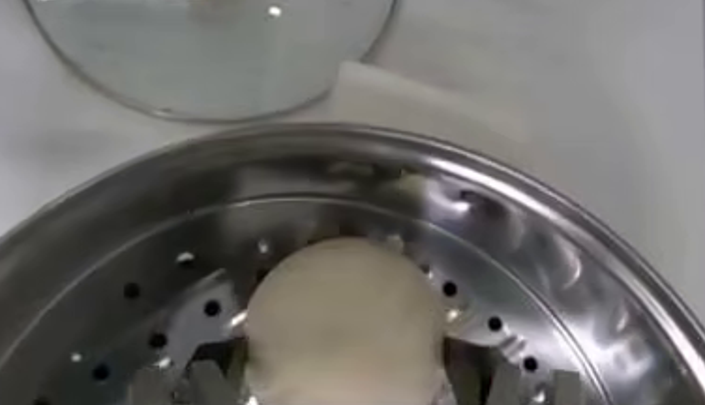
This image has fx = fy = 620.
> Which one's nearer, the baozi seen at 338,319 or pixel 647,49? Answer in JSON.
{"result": "baozi seen at 338,319"}
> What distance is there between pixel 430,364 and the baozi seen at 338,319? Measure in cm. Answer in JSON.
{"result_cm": 4.0}
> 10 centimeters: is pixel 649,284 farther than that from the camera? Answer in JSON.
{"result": true}
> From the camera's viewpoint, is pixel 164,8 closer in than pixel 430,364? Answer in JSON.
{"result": false}
